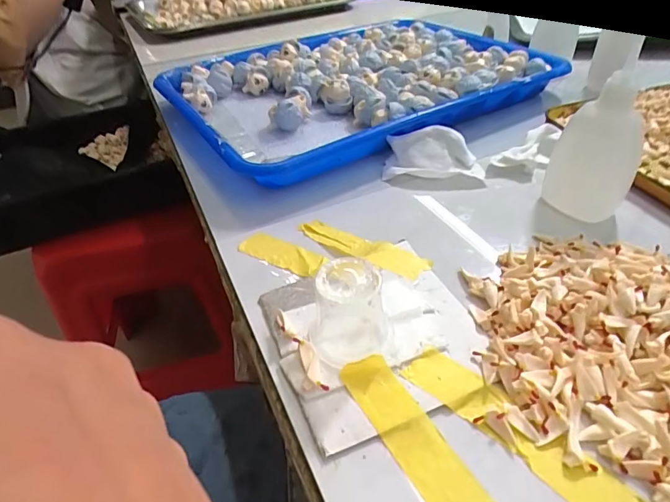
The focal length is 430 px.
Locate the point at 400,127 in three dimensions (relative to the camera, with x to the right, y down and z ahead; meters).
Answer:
(0.048, -0.090, 0.311)

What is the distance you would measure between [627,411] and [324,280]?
127 mm

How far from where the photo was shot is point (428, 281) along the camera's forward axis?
22.2 centimetres

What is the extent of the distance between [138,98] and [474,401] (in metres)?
0.989

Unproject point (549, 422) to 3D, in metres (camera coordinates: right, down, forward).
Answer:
(0.081, 0.065, 0.161)

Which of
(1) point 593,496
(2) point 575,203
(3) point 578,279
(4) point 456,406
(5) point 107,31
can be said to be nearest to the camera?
(1) point 593,496

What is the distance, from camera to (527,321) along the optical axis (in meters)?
0.188

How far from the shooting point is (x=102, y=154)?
2.879ft

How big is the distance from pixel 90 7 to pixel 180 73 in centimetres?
83.4

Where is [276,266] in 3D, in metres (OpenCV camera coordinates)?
(-0.033, 0.009, 0.243)

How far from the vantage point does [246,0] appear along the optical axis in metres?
0.707

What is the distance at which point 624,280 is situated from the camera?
0.194 meters

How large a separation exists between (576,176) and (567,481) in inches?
6.87

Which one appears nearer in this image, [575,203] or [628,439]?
[628,439]

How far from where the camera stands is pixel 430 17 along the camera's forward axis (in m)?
0.661

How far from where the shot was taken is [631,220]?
0.261 m

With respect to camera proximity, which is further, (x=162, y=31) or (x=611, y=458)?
(x=162, y=31)

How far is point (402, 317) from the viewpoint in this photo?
0.201 meters

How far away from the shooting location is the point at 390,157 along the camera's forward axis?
1.057ft

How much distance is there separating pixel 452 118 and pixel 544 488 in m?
0.272

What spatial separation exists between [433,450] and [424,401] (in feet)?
0.061

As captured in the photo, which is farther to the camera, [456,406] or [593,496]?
[456,406]

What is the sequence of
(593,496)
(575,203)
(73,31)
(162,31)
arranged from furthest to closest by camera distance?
(73,31), (162,31), (575,203), (593,496)
